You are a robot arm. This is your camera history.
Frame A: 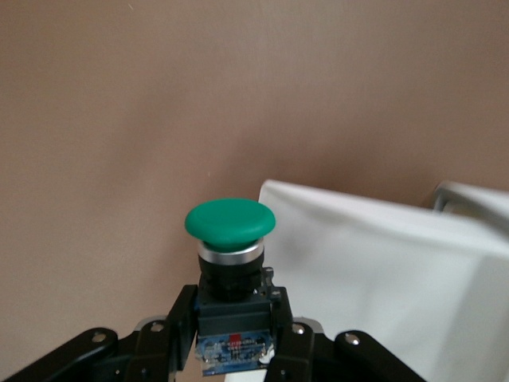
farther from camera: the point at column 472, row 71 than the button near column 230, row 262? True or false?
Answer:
True
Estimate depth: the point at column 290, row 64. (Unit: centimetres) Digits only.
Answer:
28.2
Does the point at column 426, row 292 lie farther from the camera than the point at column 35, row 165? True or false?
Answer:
False
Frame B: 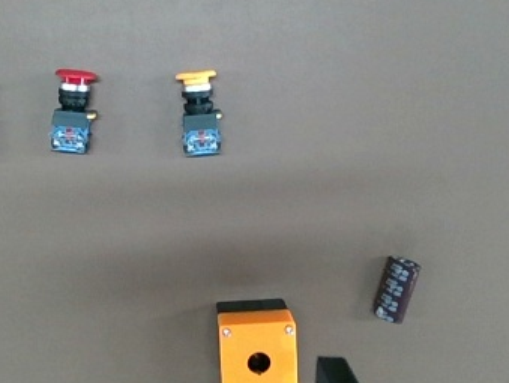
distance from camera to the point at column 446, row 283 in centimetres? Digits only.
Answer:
63.3
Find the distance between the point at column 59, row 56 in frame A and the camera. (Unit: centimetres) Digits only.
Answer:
29.8
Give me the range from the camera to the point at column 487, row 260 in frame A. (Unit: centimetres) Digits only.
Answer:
25.2
